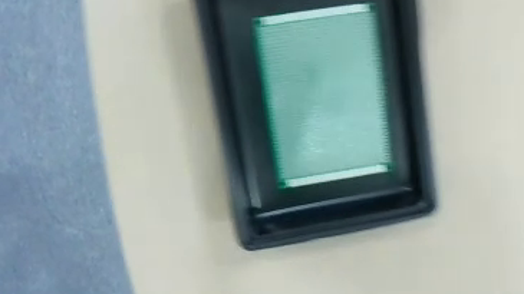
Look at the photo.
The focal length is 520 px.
### Hey, how wide's the green board seen at (322, 70)?
8.2 cm

### How long is it, the green board seen at (322, 70)?
11.7 cm

### How far is the green board seen at (322, 70) from where the picture was taken?
34.4 cm

